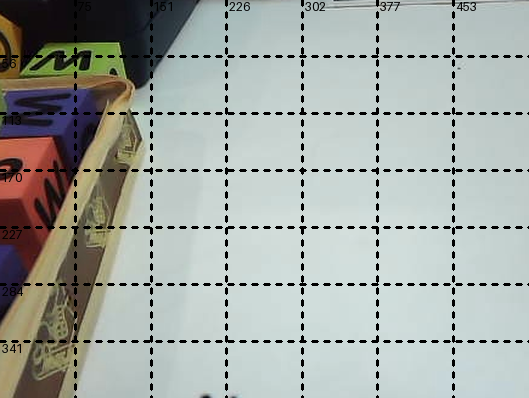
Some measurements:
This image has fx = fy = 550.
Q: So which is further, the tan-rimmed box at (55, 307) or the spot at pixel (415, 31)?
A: the spot at pixel (415, 31)
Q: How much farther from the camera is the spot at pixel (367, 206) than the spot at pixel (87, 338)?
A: approximately 7 centimetres
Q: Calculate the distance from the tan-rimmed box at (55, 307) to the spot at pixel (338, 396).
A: approximately 12 centimetres
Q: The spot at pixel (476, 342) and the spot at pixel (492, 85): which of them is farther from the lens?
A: the spot at pixel (492, 85)
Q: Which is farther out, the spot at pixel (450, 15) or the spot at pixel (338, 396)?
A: the spot at pixel (450, 15)
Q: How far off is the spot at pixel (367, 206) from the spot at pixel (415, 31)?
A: approximately 27 centimetres
